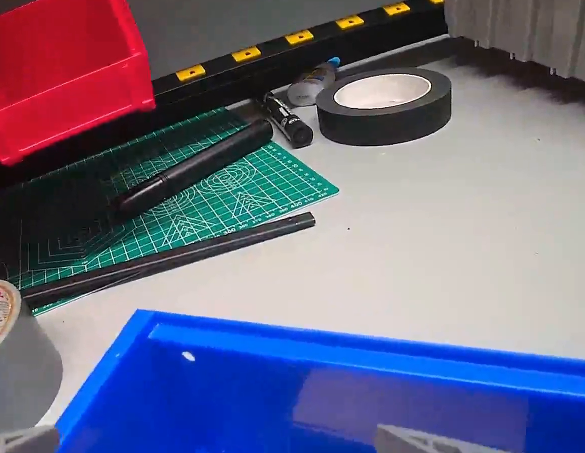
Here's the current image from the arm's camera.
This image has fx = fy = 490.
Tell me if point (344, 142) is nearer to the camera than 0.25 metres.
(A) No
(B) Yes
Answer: (A)
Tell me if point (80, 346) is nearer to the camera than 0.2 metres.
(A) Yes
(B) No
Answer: (B)
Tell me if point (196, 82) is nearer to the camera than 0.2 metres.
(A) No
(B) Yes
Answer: (A)
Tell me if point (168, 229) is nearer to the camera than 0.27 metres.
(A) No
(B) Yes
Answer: (A)
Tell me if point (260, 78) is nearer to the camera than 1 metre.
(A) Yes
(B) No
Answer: (A)
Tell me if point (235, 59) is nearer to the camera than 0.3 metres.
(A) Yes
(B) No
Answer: (B)
